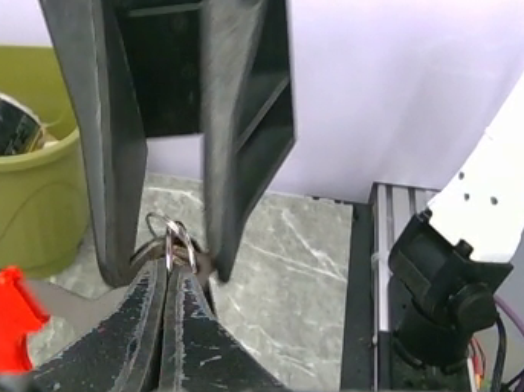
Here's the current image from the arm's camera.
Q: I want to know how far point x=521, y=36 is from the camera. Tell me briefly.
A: The camera is separated from point x=521, y=36 by 71.3 centimetres.
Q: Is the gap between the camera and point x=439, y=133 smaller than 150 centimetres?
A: Yes.
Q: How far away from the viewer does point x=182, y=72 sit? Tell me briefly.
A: From the viewpoint of this photo, point x=182, y=72 is 20.3 centimetres away.
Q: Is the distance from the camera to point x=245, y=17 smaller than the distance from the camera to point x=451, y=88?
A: Yes.
